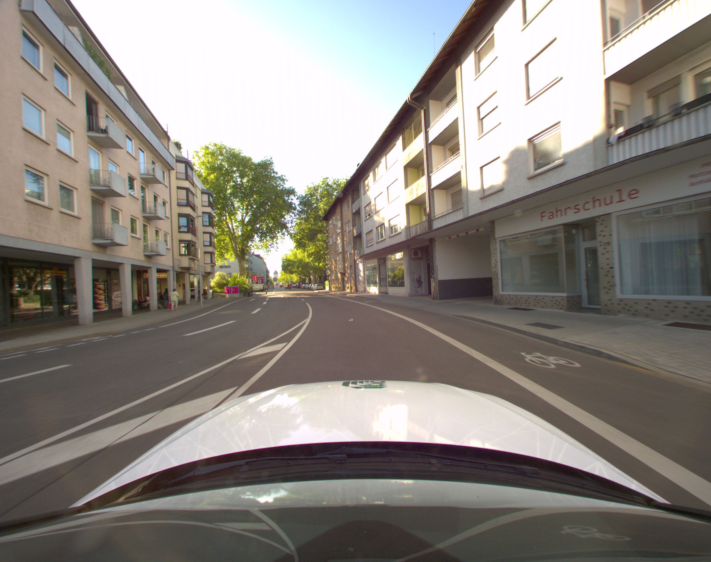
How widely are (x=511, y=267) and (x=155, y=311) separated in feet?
75.5

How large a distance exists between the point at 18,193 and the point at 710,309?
71.2 ft

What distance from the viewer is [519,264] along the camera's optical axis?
12.0 meters

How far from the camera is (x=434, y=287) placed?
53.9 feet

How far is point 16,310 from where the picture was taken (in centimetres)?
1329

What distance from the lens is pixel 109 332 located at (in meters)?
10.5

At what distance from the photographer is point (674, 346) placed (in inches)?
187

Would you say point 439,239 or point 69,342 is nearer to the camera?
point 69,342

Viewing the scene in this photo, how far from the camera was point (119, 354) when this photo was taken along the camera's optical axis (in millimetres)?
6130

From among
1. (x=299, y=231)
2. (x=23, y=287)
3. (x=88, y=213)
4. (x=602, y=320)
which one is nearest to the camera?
(x=602, y=320)

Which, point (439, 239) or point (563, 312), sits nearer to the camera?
point (563, 312)

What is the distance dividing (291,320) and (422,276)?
477 inches

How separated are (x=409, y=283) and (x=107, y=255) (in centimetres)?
1873

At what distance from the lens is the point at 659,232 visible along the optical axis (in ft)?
23.9

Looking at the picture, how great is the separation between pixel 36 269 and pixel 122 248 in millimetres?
4741

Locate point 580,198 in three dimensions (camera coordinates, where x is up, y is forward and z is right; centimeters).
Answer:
(253, 840, 694)

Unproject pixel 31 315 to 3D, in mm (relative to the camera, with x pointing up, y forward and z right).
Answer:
(-1882, 14168, -17517)

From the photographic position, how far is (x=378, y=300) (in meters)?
18.6

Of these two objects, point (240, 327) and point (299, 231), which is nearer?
point (240, 327)

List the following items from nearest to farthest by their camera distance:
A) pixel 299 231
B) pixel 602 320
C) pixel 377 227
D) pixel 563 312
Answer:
pixel 602 320 < pixel 563 312 < pixel 377 227 < pixel 299 231

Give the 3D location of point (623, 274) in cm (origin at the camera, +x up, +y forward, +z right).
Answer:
(16, 777, 768)

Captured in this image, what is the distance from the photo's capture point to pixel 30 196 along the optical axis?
35.1 ft

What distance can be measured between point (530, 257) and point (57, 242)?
2128cm
